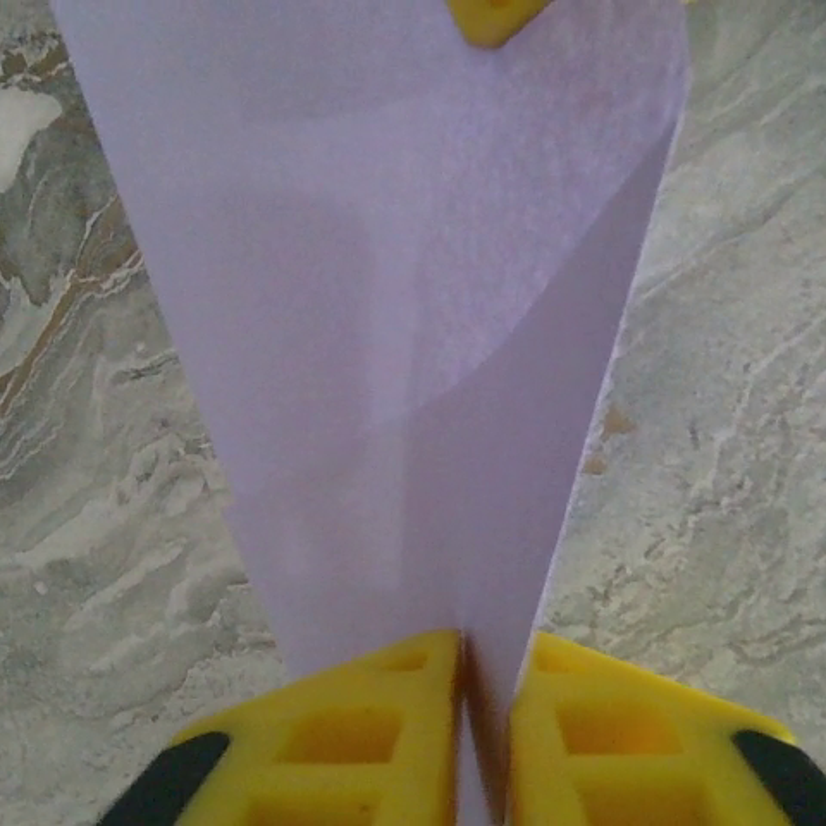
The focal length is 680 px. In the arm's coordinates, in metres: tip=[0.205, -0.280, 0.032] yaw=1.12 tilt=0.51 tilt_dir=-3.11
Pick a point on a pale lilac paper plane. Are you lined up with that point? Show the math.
Pale lilac paper plane: at (389, 215)
Where the gripper would land: (479, 668)
Offset right in the picture ≈ -0.017 m
Offset up in the picture ≈ 0.067 m
Picture right, in the arm's axes = (cos(yaw), sin(yaw)) = (cos(1.12), sin(1.12)) = (0.436, 0.900)
Picture up, in the arm's axes = (-sin(yaw), cos(yaw)) = (-0.900, 0.436)
Move = offset right * picture right + offset up * picture up = -0.017 * (0.436, 0.900) + 0.067 * (-0.900, 0.436) = (-0.068, 0.014) m
New position = tip + move = (0.205, -0.280) + (-0.068, 0.014) = (0.137, -0.266) m
Length of the move = sqrt((-0.068)^2 + 0.014^2) = 0.069 m
Lined up (within 0.02 m)? 0.069 >= 0.02, so no
